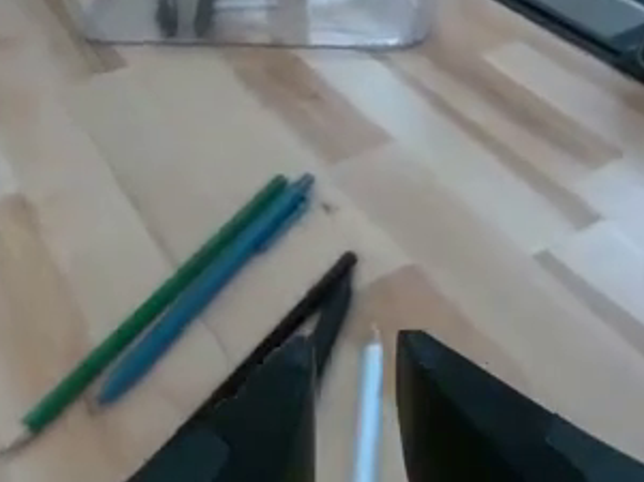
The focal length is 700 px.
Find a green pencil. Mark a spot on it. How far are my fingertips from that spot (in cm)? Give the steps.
Where the fingertips would meet: at (351, 364), depth ≈ 11.0 cm
Green pencil: at (63, 395), depth ≈ 26.0 cm
Ahead = object depth - fingertip depth = 26.0 - 11.0 = 15.0 cm
Right of the fingertips ≈ -9.4 cm
Down from the fingertips ≈ 3.8 cm
Total distance = √(ahead² + right² + down²) = √(15.0² + (-9.4)² + 3.8²) = 18.1 cm
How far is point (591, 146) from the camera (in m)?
0.354
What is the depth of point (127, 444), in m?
0.250
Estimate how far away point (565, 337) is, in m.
0.272
